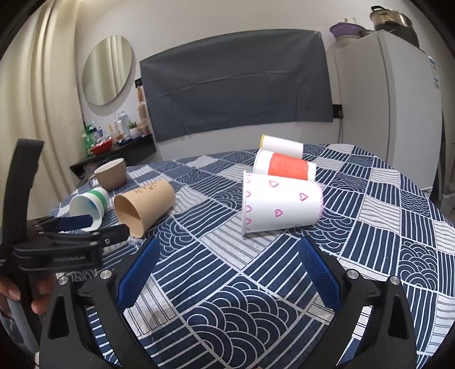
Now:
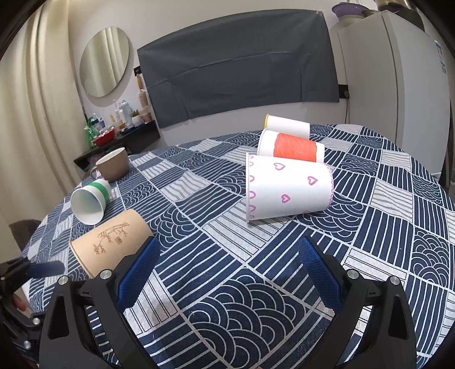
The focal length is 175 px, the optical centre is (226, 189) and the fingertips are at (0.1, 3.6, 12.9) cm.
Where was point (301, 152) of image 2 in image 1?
[293, 171]
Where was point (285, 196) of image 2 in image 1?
[279, 211]
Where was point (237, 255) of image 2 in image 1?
[233, 264]
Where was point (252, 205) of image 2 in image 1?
[248, 218]
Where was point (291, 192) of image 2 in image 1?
[284, 207]
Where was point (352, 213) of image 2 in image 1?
[340, 227]
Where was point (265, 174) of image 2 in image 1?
[261, 190]
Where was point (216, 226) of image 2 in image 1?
[213, 238]
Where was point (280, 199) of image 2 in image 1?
[274, 213]
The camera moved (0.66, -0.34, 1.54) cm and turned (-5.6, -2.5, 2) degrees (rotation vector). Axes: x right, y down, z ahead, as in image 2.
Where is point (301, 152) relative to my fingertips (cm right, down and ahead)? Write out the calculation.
Same point in image 1: (293, 171)
Lens distortion: small
Corrected for the turn = (293, 171) rotated by (5.6, 2.5, -2) degrees = (302, 150)
Disparity in y = 150 - 152 = -2 px, too small to triangulate
Depth ~ 21.1 cm
Right of the camera ~ 9.8 cm
Down from the camera ~ -4.8 cm
Offset = (right, down, depth) - fingertips = (9.8, -4.8, 21.1) - (0.1, 3.6, 12.9) = (9.7, -8.4, 8.2) cm
Is that point where the fingertips would close? no
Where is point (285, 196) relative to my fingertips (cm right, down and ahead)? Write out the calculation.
Same point in image 1: (279, 211)
Lens distortion: small
Corrected for the turn = (279, 211) rotated by (5.6, 2.5, -2) degrees = (287, 192)
Disparity in y = 192 - 196 = -4 px, too small to triangulate
Depth ~ 15.7 cm
Right of the camera ~ 5.6 cm
Down from the camera ~ 0.7 cm
Offset = (right, down, depth) - fingertips = (5.6, 0.7, 15.7) - (0.1, 3.6, 12.9) = (5.5, -2.9, 2.8) cm
Is that point where the fingertips would close? no
